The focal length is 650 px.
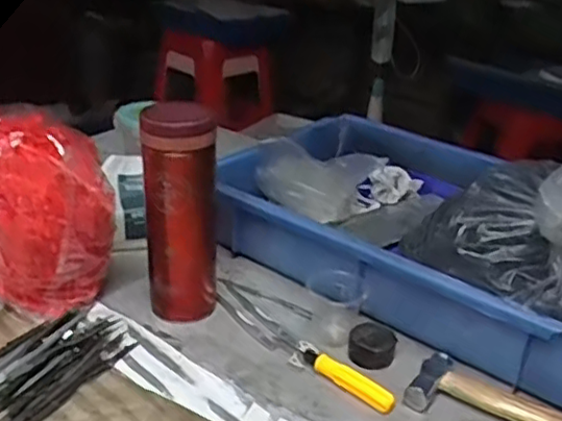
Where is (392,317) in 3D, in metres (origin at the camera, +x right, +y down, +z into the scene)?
(0.098, 0.094, 0.574)

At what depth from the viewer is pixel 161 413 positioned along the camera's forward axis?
47.5 centimetres

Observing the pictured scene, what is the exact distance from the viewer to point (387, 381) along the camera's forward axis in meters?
0.536

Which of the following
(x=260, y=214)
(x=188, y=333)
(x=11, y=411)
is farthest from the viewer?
(x=260, y=214)

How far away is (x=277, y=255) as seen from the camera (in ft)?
2.102

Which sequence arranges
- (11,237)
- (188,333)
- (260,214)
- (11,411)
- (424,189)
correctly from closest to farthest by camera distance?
(11,411) < (11,237) < (188,333) < (260,214) < (424,189)

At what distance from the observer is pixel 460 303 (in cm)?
51.4

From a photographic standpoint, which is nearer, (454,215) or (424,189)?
(454,215)

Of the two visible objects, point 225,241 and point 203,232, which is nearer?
point 203,232

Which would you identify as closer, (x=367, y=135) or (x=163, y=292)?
(x=163, y=292)

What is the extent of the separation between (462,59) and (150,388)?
1.874 metres

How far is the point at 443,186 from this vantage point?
2.656ft

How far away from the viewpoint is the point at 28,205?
488 millimetres

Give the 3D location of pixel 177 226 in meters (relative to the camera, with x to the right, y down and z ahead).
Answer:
(-0.086, 0.014, 0.542)

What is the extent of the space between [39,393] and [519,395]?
0.364 m

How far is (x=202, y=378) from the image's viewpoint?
51.1cm

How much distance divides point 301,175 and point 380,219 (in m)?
0.123

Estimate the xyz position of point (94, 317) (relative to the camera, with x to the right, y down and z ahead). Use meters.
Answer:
(-0.166, 0.095, 0.574)

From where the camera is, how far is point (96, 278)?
0.574 meters

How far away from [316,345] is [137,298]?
0.573ft

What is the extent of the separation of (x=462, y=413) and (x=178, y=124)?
306 mm

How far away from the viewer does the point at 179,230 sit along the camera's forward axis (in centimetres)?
54.7

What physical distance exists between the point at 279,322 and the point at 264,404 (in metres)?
0.103
